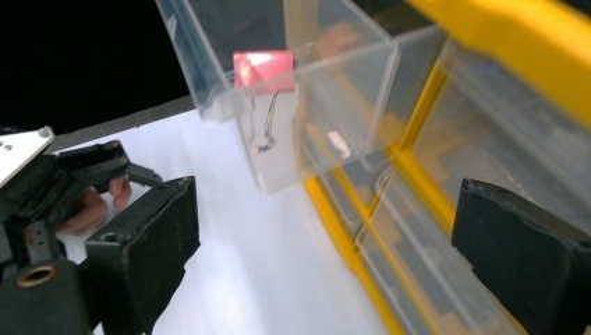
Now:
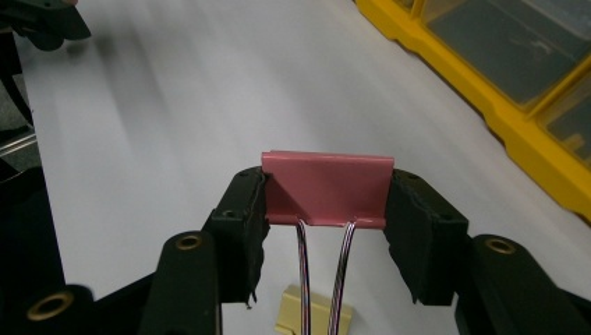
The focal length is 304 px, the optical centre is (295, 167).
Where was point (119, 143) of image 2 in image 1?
hidden
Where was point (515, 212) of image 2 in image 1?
out of view
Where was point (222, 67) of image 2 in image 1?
[208, 255]
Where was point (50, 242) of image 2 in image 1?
out of view
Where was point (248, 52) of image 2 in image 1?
[231, 244]
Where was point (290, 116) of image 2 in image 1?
[253, 314]
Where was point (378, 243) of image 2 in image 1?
out of view
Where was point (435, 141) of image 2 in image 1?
out of view
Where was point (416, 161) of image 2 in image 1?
out of view
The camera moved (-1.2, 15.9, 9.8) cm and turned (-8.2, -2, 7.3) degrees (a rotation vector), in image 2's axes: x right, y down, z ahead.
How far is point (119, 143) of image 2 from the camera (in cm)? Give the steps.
Match in image 1: hidden, so can't triangulate
Depth by eye ≈ 26.2 cm
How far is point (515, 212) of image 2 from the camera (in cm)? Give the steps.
Match in image 1: out of view, so can't triangulate
Depth by eye ≈ 20.4 cm
